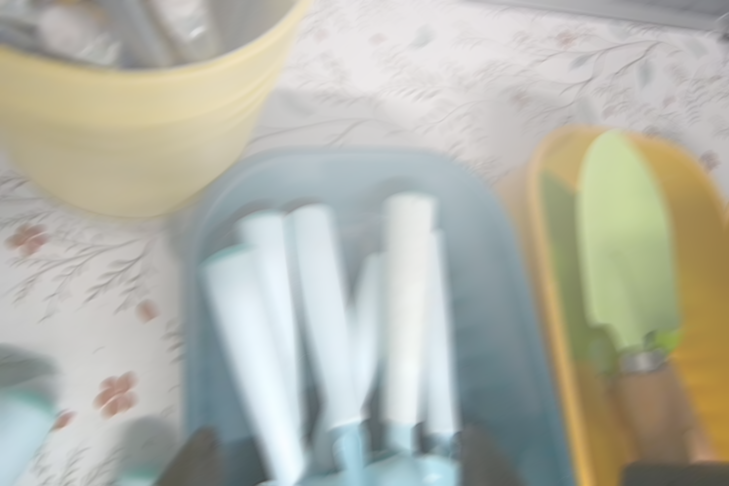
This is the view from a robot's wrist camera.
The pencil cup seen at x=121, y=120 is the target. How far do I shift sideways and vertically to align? left: 5.1 cm, then up: 5.2 cm
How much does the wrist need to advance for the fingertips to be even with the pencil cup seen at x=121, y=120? 4.3 cm
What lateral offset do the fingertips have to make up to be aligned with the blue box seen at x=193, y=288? left: 5.4 cm
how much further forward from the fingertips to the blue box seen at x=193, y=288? 7.8 cm
